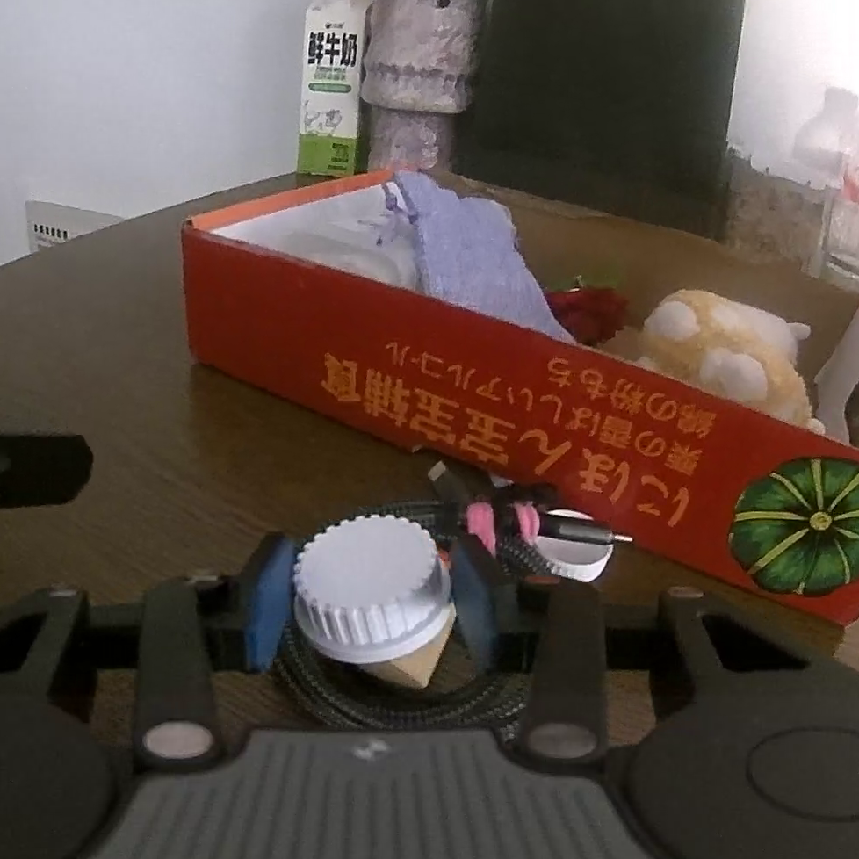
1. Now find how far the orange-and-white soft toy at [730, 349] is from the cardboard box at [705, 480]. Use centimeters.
10.9cm
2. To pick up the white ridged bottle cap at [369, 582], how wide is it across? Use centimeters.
3.3cm
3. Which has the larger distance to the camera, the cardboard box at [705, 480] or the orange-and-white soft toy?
The orange-and-white soft toy
